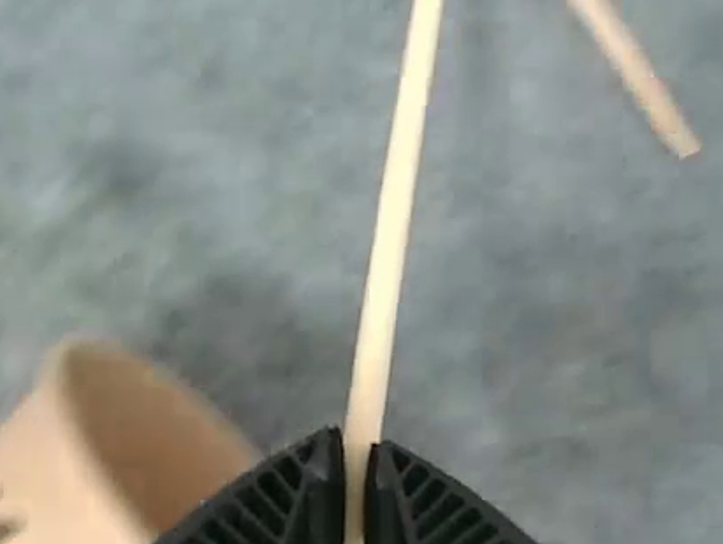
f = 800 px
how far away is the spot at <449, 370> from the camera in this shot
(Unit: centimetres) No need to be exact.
Its depth is about 20cm.
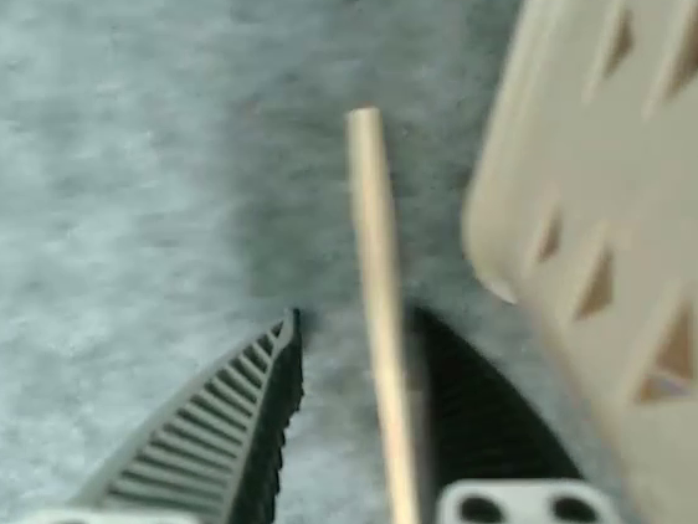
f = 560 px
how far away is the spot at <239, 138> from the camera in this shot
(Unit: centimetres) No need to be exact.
Its depth is about 11cm.
